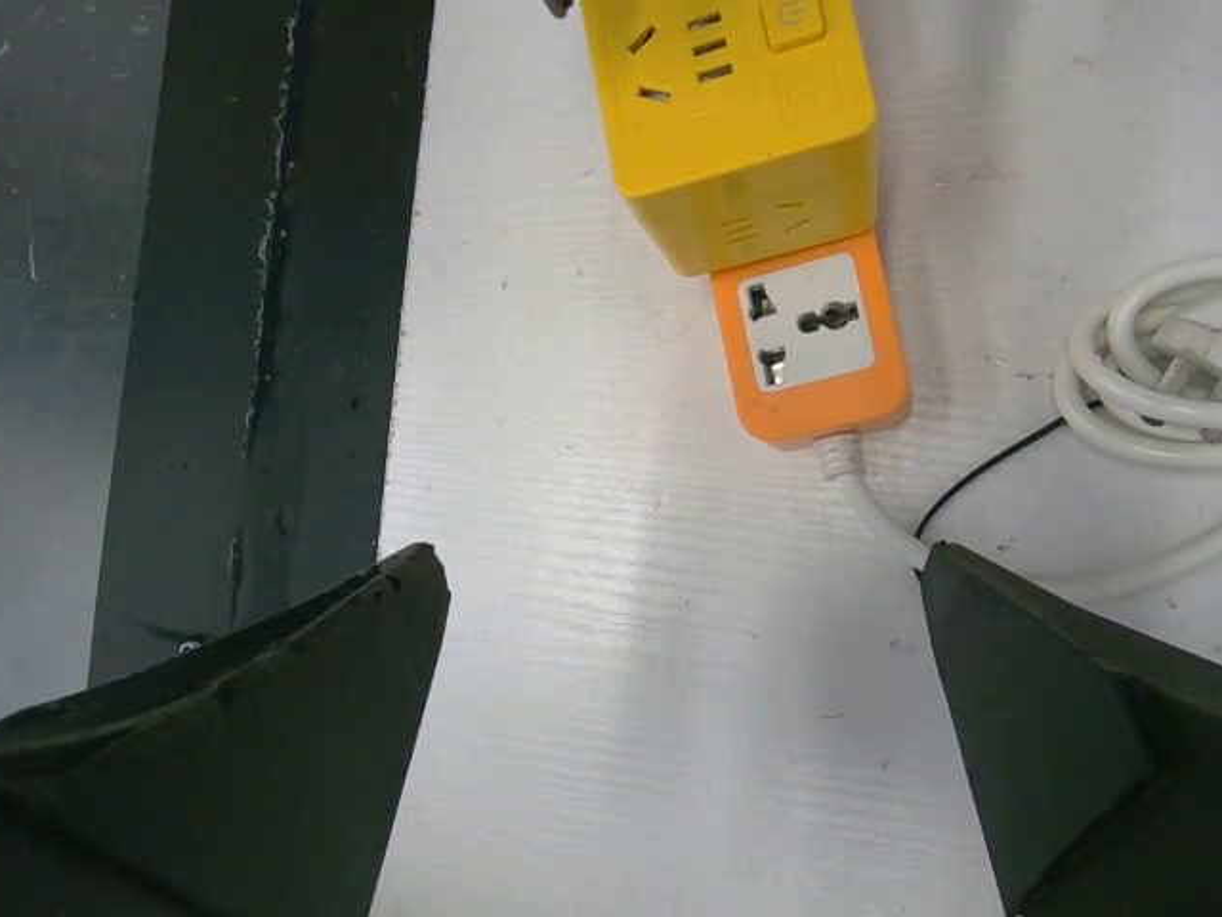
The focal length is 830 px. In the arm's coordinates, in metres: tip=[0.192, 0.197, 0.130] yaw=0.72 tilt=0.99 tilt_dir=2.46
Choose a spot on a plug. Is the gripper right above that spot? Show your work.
Plug: pixel (800, 304)
Where the gripper would land: (784, 552)
Offset right in the image ≈ 0.010 m
Offset up in the image ≈ 0.069 m
Image right, in the arm's axes = (cos(yaw), sin(yaw)) = (cos(0.72), sin(0.72)) = (0.752, 0.659)
Image up, in the arm's axes = (-sin(yaw), cos(yaw)) = (-0.659, 0.752)
Move = offset right × image right + offset up × image up = 0.010 × (0.752, 0.659) + 0.069 × (-0.659, 0.752) = (-0.038, 0.058) m
Goal = tip + move = (0.192, 0.197) + (-0.038, 0.058) = (0.154, 0.255) m
Distance to move = √((-0.038)² + 0.058²) = 0.069 m
Lined up (within 0.02 m)? 0.069 ≥ 0.02, so no
